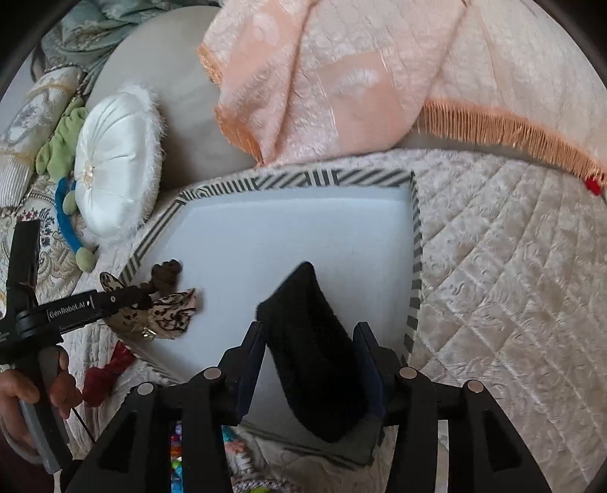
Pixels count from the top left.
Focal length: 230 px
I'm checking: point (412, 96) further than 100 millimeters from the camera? yes
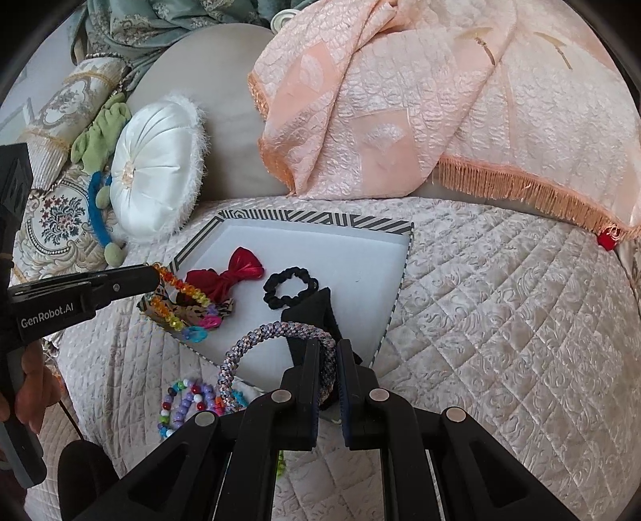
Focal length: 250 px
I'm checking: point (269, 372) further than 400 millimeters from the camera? no
